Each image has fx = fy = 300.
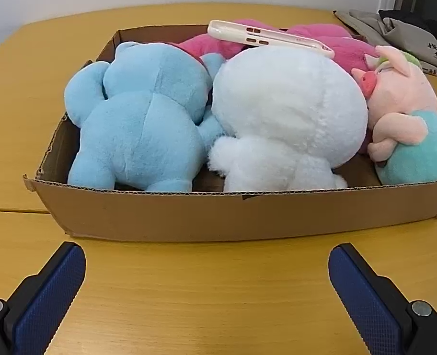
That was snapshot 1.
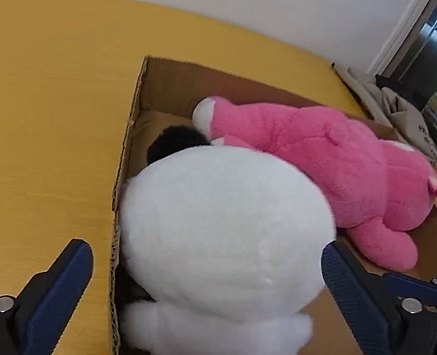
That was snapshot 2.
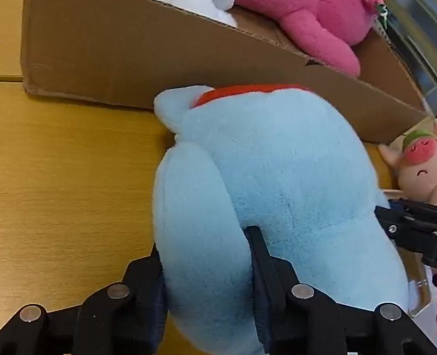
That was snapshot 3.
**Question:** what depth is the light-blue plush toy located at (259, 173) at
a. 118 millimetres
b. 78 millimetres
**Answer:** a

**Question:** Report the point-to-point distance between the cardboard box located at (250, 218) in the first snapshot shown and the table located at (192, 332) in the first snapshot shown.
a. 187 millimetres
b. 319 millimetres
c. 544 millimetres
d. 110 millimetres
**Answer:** d

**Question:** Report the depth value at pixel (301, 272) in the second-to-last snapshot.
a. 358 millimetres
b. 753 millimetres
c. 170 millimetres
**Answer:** c

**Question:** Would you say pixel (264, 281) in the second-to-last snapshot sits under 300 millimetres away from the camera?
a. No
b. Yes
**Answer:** b

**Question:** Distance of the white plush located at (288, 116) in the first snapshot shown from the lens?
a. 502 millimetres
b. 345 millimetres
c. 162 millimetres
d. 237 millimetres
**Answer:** d

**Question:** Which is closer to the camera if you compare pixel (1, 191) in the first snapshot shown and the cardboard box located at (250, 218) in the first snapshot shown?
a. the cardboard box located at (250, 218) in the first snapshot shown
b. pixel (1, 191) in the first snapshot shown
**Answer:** a

